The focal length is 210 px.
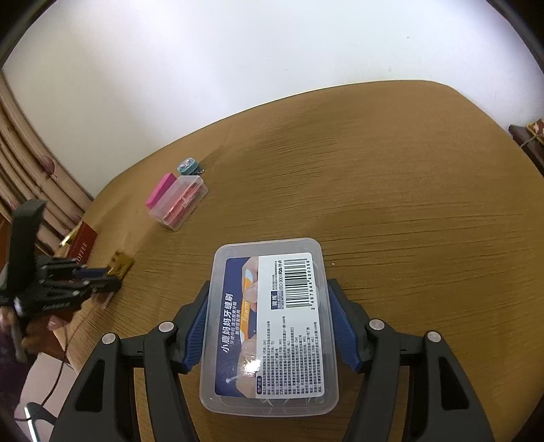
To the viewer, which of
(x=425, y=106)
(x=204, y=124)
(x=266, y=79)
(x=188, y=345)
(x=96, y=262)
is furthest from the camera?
(x=204, y=124)

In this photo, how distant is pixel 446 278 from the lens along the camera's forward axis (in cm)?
9.7

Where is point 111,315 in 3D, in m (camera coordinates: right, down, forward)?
(-0.197, 0.114, 0.185)

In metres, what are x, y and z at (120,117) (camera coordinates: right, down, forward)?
(-0.433, -0.303, 0.438)

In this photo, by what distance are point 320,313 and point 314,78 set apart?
1.399ft

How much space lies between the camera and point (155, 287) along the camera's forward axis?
0.187 metres

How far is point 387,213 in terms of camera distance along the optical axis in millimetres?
143

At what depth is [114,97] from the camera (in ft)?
1.248

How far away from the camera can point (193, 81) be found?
367 millimetres

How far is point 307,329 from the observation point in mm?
82

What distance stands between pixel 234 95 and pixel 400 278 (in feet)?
1.486

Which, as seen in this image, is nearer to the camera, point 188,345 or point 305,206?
point 188,345

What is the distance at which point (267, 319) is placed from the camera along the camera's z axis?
86 millimetres

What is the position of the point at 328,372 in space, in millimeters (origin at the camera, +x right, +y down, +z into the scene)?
(23, 62, 69)

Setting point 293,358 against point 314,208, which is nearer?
point 293,358

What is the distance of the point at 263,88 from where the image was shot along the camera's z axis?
1.258 ft

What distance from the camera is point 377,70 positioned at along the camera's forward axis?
0.302 meters

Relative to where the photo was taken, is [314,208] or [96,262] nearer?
[314,208]

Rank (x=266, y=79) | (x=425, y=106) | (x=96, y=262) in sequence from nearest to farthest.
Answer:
(x=425, y=106) < (x=96, y=262) < (x=266, y=79)

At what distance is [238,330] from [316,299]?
0.125ft

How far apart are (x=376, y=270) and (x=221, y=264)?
9.5 cm

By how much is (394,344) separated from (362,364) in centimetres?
1.5

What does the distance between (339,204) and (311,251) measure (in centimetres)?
7.5
